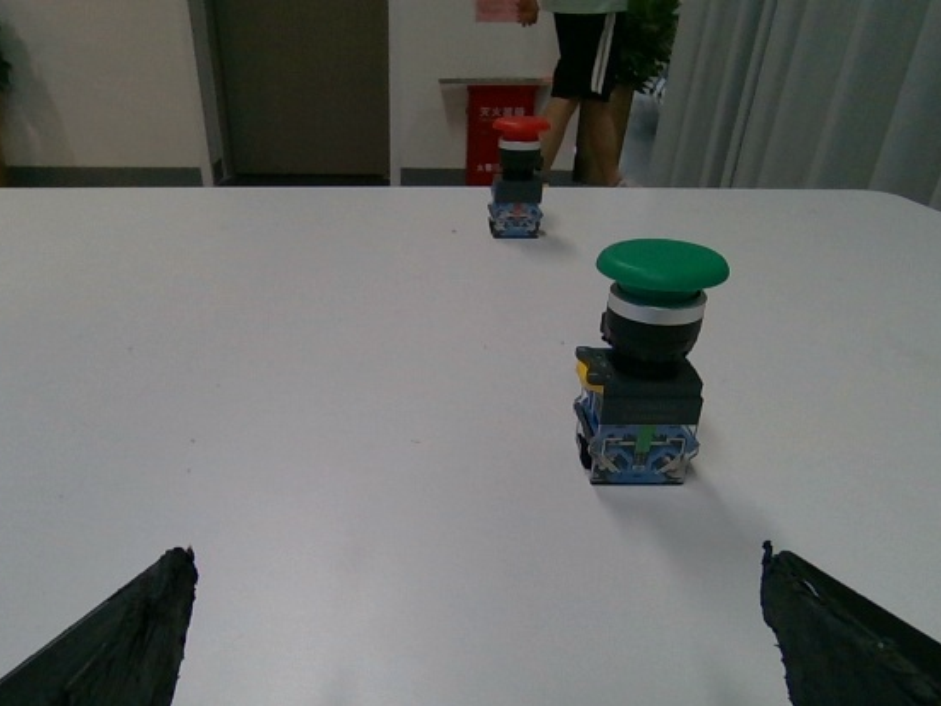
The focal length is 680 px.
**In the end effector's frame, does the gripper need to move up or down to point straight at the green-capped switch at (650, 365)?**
down

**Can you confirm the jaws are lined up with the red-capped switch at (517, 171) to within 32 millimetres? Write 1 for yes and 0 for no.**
0

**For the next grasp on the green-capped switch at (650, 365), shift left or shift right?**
right

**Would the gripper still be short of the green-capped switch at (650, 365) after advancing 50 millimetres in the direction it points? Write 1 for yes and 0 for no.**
1

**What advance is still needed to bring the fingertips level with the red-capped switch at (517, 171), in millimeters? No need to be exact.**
408 millimetres

